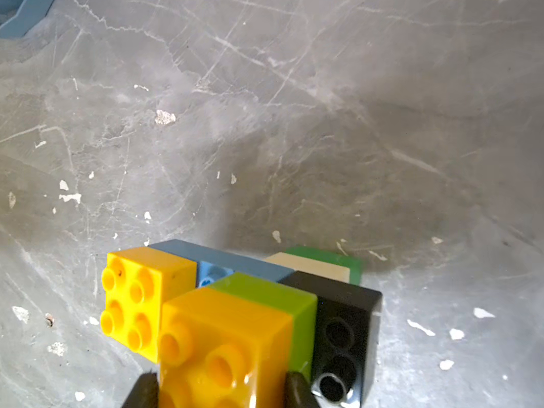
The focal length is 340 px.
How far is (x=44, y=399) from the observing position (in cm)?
24.6

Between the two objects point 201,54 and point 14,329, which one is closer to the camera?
point 201,54

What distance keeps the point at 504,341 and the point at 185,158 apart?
162mm

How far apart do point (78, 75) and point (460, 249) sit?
0.233 metres

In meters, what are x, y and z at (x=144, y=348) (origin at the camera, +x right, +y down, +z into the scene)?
(-0.043, 0.045, 0.111)

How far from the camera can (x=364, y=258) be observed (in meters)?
0.166

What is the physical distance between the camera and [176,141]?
0.191 meters

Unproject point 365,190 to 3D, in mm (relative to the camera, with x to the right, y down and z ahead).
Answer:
(40, -6, 164)

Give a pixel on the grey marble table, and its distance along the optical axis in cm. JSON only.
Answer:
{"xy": [404, 98], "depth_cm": 15.6}

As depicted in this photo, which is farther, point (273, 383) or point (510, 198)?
point (510, 198)

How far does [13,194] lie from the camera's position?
24.1 centimetres

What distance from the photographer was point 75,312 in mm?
228

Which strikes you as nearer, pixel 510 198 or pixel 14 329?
pixel 510 198

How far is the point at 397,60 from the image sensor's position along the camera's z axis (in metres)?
0.155

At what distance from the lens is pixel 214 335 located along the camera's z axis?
7.8cm

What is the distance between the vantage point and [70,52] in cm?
21.2

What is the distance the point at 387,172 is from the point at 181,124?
109mm

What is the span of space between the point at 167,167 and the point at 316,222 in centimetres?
9.0

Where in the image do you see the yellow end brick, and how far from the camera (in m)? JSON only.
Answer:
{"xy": [223, 355], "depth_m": 0.075}
